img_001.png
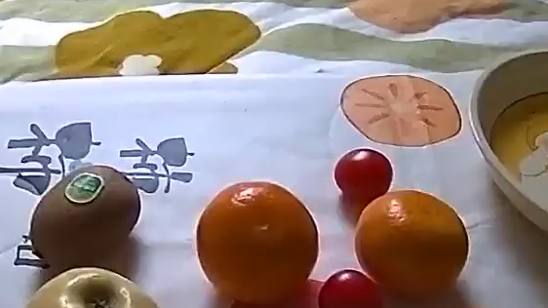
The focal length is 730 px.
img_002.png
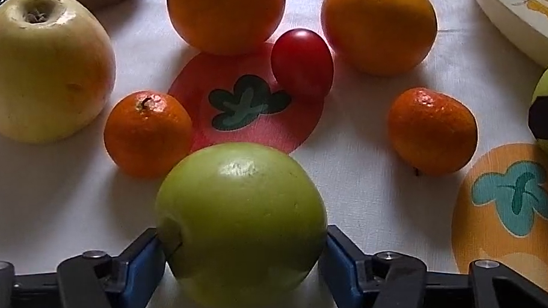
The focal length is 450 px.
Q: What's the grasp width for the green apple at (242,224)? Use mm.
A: 48 mm.
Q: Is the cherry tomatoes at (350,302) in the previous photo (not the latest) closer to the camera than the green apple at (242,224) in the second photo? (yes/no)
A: No.
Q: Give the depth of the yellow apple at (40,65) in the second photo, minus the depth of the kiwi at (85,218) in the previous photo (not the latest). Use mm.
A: -207 mm.
